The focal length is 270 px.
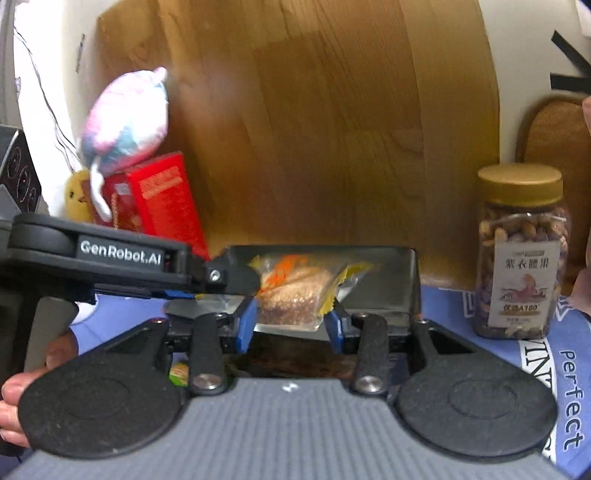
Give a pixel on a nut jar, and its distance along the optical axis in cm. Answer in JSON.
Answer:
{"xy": [521, 259], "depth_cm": 16.2}

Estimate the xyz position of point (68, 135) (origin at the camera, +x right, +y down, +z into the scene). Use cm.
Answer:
(-60.6, -27.8, 53.4)

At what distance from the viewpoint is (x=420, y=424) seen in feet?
0.122

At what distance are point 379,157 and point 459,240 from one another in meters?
0.138

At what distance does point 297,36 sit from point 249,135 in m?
0.144

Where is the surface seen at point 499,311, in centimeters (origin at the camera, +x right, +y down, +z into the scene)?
(19.0, 6.8, 18.5)

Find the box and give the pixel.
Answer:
(392, 281)

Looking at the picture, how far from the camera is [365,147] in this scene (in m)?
0.282

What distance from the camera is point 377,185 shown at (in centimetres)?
30.0

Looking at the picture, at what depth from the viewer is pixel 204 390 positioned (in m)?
0.051

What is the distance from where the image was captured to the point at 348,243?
357mm

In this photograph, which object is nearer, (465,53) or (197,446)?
(197,446)

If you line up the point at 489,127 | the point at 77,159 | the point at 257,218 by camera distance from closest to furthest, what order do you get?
the point at 489,127
the point at 257,218
the point at 77,159

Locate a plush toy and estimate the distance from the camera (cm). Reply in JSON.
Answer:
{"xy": [125, 118], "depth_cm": 28.1}

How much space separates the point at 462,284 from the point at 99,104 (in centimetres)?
53.3

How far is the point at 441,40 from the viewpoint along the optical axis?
0.183m

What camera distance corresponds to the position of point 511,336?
18.5 cm

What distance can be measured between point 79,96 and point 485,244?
82.7 cm

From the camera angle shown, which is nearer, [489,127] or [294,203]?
[489,127]

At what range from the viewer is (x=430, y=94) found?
0.219 m
